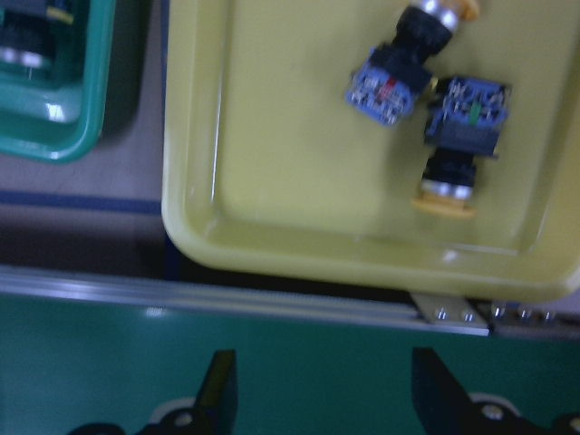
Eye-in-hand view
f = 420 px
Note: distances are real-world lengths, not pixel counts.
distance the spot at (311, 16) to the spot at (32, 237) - 8.9 inches
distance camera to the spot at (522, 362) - 8.9 inches
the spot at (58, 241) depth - 11.0 inches
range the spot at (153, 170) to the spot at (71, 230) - 2.8 inches
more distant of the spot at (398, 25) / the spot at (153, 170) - The spot at (153, 170)
